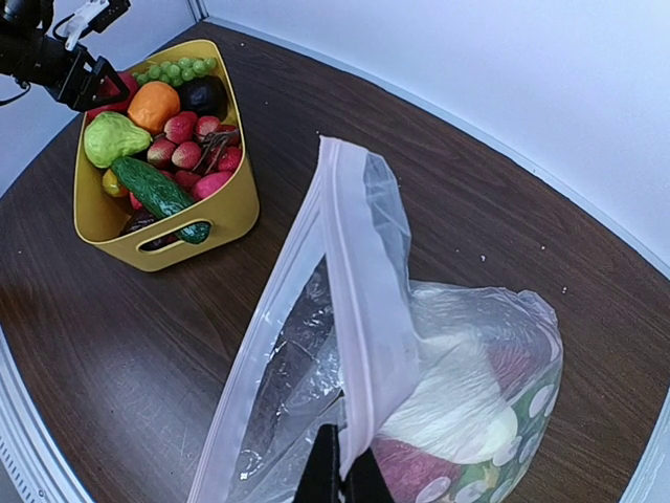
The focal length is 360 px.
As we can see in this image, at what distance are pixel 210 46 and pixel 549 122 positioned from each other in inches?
18.70

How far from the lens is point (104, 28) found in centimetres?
29.6

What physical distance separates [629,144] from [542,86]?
0.434ft

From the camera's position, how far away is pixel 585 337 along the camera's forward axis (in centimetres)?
34.2

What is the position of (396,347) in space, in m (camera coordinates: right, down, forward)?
(0.010, 0.018, 0.064)

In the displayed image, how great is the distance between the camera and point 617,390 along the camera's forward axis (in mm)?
311

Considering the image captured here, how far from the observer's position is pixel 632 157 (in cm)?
32.9

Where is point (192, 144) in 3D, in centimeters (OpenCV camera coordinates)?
(-18.0, -12.8, 39.5)

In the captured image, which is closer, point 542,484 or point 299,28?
point 542,484

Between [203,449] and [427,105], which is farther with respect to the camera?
[427,105]

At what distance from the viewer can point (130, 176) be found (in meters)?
0.345

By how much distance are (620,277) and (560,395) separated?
0.608 feet

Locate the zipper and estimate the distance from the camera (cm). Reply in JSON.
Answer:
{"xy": [361, 314], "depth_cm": 6.5}

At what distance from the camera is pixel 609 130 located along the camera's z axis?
331 millimetres

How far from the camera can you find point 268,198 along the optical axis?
1.449 ft

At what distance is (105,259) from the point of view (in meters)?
0.419

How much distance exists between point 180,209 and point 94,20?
0.260m

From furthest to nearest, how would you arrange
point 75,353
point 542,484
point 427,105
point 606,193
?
point 427,105, point 606,193, point 75,353, point 542,484
